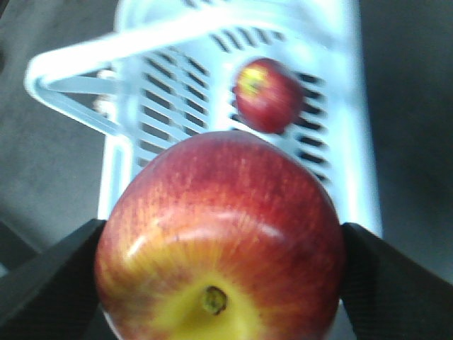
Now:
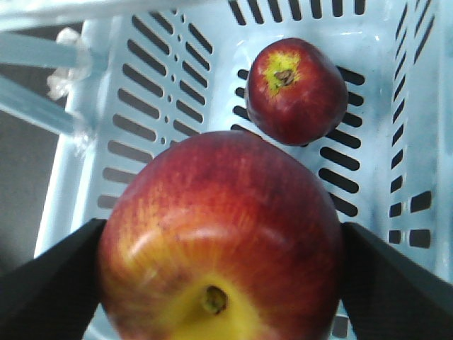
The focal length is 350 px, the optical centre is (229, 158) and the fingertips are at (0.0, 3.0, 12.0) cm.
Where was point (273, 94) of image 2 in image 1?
[252, 98]
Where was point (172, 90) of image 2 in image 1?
[180, 105]
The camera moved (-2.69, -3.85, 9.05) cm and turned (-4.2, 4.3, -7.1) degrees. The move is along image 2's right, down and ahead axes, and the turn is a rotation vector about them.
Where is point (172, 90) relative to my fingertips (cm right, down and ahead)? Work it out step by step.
Same point in image 1: (180, 105)
Lens distortion: small
With the camera's turn undone = (180, 105) rotated by (4.2, -4.3, 7.1) degrees = (161, 70)
Parallax in y = 70 - 90 = -20 px
Pixels from centre = 70 - 158 = -88 px
Depth = (focal length * move down - pixels from centre * move ahead) / parallax = (350 * (-3.85) - (-88) * 9.05) / (-20) = (-1347.5 - (-796.4)) / (-20) = -551.1 / (-20) = 27.6 cm
Right of the camera = (x - centre x) * depth / focal length = (172 - 229) * 27.6 / 350 = -4.5 cm
Down from the camera = (y - centre y) * depth / focal length = (90 - 158) * 27.6 / 350 = -5.4 cm
From the fingertips = (right, down, depth) - fingertips = (-4.5, -5.4, 27.6) - (0.0, 3.0, 12.0) = (-4.5, -8.4, 15.6) cm
Would the fingertips close on that exact spot? no
